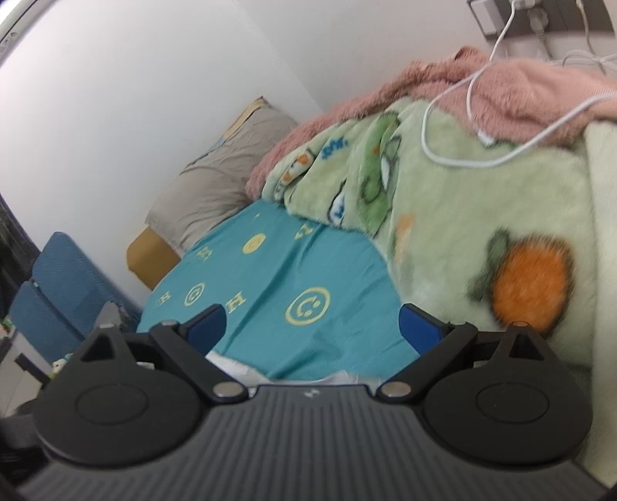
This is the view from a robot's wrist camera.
Query: Depth estimate for point (164,124), please.
Result: 1024 mm
Query: Give me the range from the camera to point (425,168).
Result: 239 mm
Query: Where along the depth axis is point (521,146), counting from the camera?
Result: 151 mm
Query: How far from the camera would you say point (504,37) is?
Result: 297 mm
Query: How do point (265,152) and point (387,229) compare, which is closer to the camera?
Result: Point (387,229)
Query: distance from camera to point (546,164)?
Result: 130 mm
Query: If I drew a straight line from point (546,164) to point (265,152), how long would it be?
Result: 964 mm
